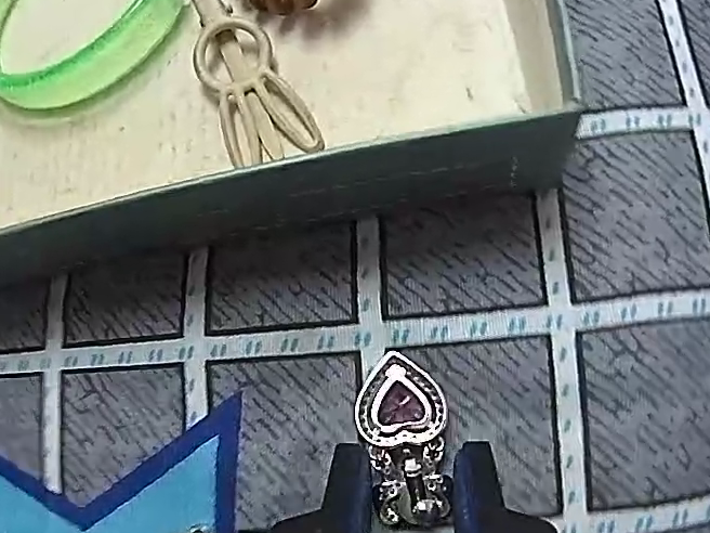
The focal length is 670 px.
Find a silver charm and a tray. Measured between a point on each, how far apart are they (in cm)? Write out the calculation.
Silver charm: at (403, 407), depth ≈ 13.2 cm
Tray: at (433, 69), depth ≈ 15.1 cm
Difference across the image ≈ 7.6 cm
Depth difference = 15.1 - 13.2 = 1.9 cm
Total distance = sqrt(difference across the image^2 + depth difference^2) = sqrt(7.6^2 + 1.9^2) = 7.8 cm
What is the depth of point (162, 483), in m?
0.135
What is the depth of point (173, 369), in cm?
14.1
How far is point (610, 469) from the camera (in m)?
0.127
